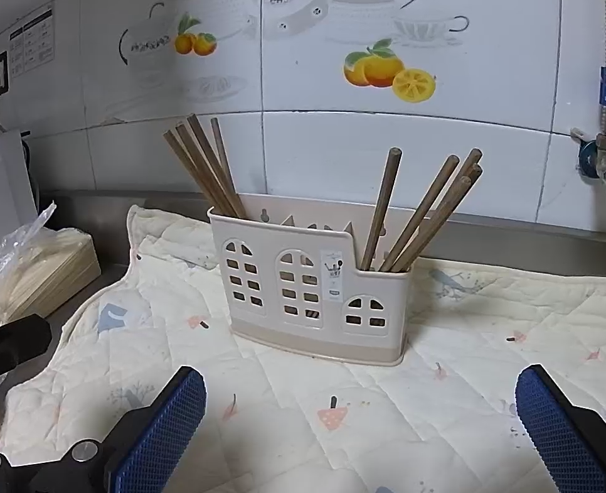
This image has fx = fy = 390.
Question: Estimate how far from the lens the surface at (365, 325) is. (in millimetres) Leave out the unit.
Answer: 351

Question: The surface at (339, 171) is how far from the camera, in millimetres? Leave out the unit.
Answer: 446

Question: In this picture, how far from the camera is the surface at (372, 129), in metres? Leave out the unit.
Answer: 0.412

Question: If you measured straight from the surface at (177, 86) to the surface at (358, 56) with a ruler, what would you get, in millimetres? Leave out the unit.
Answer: 242

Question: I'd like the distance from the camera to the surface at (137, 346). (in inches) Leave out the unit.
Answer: 15.9

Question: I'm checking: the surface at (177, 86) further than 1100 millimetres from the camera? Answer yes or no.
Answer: no

